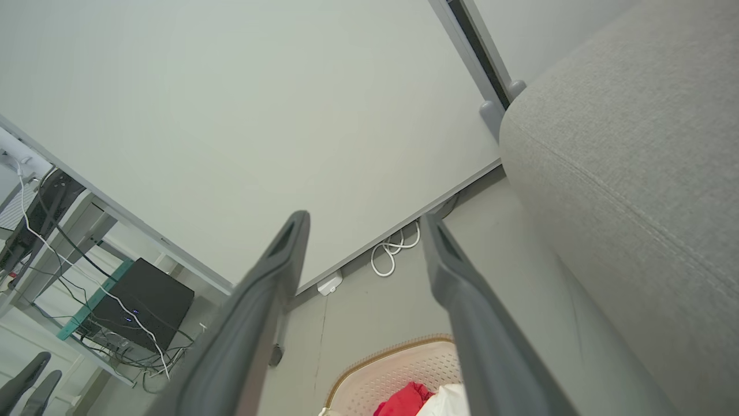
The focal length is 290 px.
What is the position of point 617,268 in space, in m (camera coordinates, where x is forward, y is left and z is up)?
(0.230, -0.210, -0.052)

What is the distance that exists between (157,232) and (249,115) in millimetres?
495

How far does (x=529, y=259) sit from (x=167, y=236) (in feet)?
3.30

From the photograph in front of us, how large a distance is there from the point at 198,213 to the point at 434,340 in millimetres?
737

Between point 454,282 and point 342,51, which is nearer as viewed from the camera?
point 454,282

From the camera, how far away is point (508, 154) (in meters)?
0.42

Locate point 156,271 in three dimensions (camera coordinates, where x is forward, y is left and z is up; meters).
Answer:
(1.910, 1.435, -0.448)

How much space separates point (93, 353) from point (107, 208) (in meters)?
1.40

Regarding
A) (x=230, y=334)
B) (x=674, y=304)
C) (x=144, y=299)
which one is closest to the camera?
(x=230, y=334)

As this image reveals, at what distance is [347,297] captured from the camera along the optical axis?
932mm

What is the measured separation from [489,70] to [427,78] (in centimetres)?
15.3

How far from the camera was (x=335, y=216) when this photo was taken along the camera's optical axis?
2.807 feet

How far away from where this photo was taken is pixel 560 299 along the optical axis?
0.52m

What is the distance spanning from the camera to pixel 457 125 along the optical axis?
2.376ft

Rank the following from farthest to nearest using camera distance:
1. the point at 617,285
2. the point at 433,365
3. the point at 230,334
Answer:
the point at 433,365, the point at 617,285, the point at 230,334

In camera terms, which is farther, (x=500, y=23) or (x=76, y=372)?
(x=76, y=372)

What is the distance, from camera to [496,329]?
62 millimetres

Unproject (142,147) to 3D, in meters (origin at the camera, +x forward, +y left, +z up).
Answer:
(0.719, 0.580, 0.154)

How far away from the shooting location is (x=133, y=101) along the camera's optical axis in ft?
2.17

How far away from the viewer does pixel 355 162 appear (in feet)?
2.51

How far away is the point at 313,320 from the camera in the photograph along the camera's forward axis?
0.96 m

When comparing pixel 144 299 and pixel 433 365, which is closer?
pixel 433 365

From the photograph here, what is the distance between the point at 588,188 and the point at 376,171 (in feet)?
1.85
